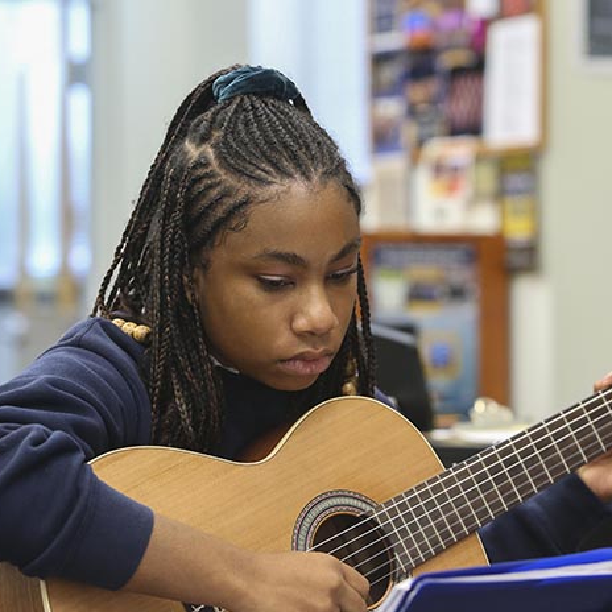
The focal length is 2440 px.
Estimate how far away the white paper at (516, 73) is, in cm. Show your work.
Edges: (515, 16), (512, 149)
Actual span ~ 30.8 cm
Apparent span = sqrt((515 - 512)**2 + (149 - 16)**2) = 133 px
Distance = focal length * actual span / apparent span = 2440 * 30.8 / 133 = 565.1 cm
